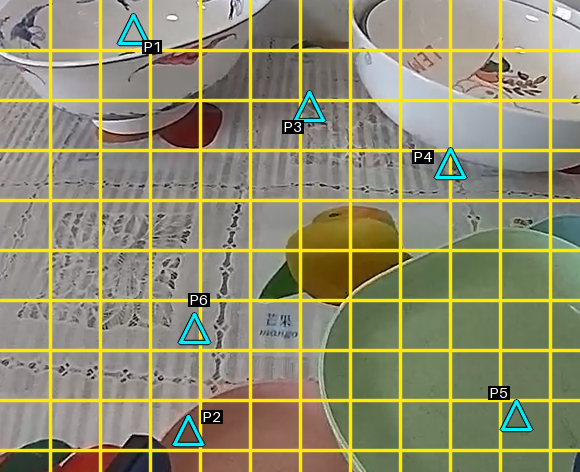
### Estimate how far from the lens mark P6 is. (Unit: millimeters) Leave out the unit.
243

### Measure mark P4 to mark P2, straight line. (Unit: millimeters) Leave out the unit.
225

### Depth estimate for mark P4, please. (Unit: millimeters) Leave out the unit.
326

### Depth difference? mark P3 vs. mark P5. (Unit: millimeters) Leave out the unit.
185

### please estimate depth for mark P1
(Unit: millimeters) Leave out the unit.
379

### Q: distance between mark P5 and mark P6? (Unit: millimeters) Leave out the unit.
142

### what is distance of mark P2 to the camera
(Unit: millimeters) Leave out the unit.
184

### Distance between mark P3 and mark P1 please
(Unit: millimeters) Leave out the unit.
148

